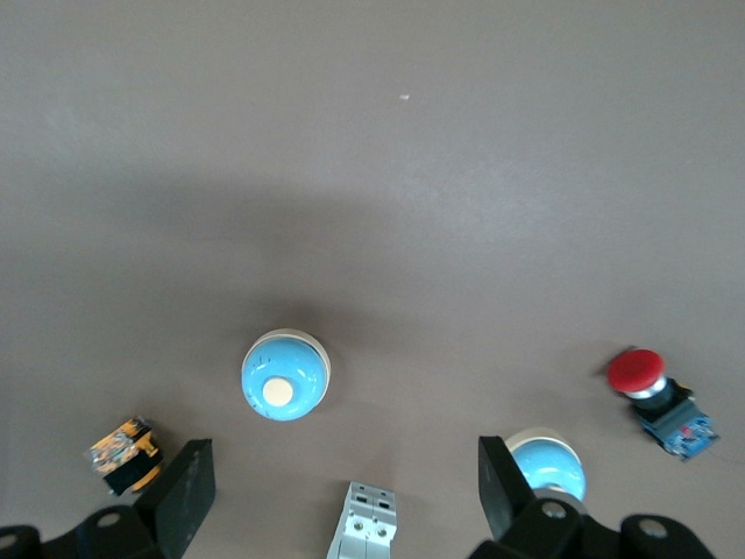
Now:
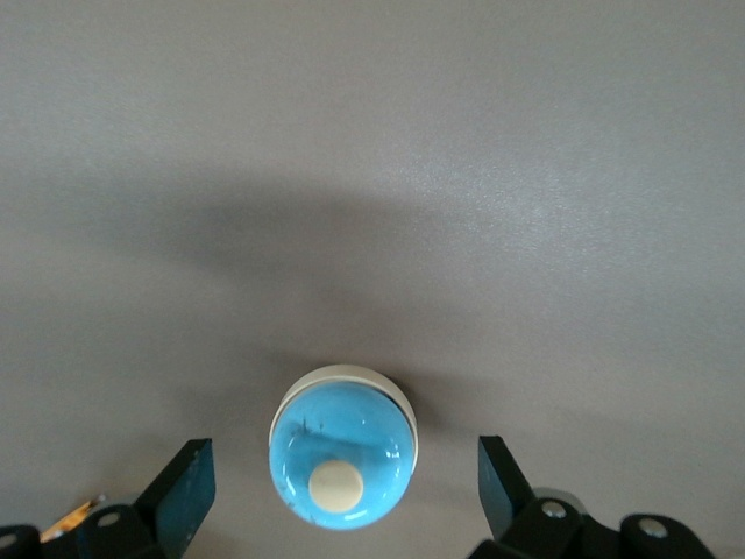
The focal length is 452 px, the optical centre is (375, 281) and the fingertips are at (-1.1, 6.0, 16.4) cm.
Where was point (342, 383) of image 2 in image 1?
[284, 339]
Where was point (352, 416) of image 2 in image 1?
[288, 356]
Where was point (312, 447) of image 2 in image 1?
[265, 372]
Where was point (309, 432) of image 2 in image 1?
[262, 364]
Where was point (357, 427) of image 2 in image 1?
[292, 362]
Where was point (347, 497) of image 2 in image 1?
[284, 397]
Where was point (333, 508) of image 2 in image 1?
[276, 403]
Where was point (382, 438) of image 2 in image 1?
[305, 367]
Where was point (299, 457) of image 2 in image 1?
[257, 377]
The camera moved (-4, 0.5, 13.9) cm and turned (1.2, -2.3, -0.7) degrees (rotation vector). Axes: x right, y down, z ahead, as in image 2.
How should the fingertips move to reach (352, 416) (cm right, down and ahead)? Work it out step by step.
In image 1: (288, 356)
Lens distortion: small
Without the rotation = (288, 356) rotated by (-1.2, 2.3, 0.7) degrees = (305, 364)
Shift in y = 364 - 416 = -52 px
Pixels from centre = 364 - 281 = 83 px
Depth = (focal length * move down - pixels from centre * move ahead) / shift = (452 * 0.5 - 83 * 13.9) / (-52) = (226 - 1153.7) / (-52) = -927.7 / (-52) = 17.8 cm
Right of the camera = (x - centre x) * depth / focal length = (352 - 375) * 17.8 / 452 = -0.9 cm
Down from the camera = (y - centre y) * depth / focal length = (416 - 281) * 17.8 / 452 = 5.3 cm
From the fingertips = (right, down, depth) - fingertips = (-0.9, 5.3, 17.8) - (-1.1, 6.0, 16.4) = (0.2, -0.7, 1.4) cm
Is that point where the fingertips would close? maybe
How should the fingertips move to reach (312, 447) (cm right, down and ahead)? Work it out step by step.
In image 1: (265, 372)
Lens distortion: small
Without the rotation = (265, 372) rotated by (-1.2, 2.3, 0.7) degrees = (282, 380)
Shift in y = 380 - 447 = -67 px
Pixels from centre = 380 - 281 = 99 px
Depth = (focal length * move down - pixels from centre * move ahead) / shift = (452 * 0.5 - 99 * 13.9) / (-67) = (226 - 1376.1) / (-67) = -1150.1 / (-67) = 17.2 cm
Right of the camera = (x - centre x) * depth / focal length = (312 - 375) * 17.2 / 452 = -2.4 cm
Down from the camera = (y - centre y) * depth / focal length = (447 - 281) * 17.2 / 452 = 6.3 cm
From the fingertips = (right, down, depth) - fingertips = (-2.4, 6.3, 17.2) - (-1.1, 6.0, 16.4) = (-1.3, 0.3, 0.8) cm
Is that point where the fingertips would close? maybe
